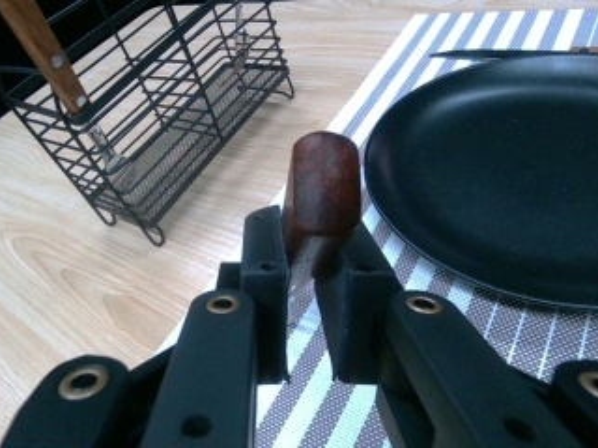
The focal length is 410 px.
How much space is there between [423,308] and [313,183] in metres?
0.030

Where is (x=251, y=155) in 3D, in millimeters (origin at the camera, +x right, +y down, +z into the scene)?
(-43, -60, 358)

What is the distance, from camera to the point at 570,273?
218 millimetres

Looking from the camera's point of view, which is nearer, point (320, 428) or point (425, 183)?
point (320, 428)

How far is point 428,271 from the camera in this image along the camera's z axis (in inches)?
9.72

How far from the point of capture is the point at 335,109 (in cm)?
37.6

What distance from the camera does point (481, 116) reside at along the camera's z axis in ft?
1.021

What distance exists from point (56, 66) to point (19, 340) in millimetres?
201

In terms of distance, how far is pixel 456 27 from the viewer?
16.59 inches

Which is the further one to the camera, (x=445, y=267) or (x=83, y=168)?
(x=83, y=168)

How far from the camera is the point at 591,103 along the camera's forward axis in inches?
11.61

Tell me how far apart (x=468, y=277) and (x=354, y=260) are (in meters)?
0.154

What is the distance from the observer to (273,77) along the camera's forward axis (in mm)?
427

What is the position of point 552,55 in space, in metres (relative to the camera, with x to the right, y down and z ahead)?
(0.181, -0.122, 0.310)

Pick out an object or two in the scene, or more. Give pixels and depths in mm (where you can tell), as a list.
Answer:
- wire rack (154, 112)
- plate (516, 168): 276 mm

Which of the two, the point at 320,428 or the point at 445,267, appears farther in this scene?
the point at 445,267

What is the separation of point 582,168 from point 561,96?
69 mm

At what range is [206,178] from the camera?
350mm
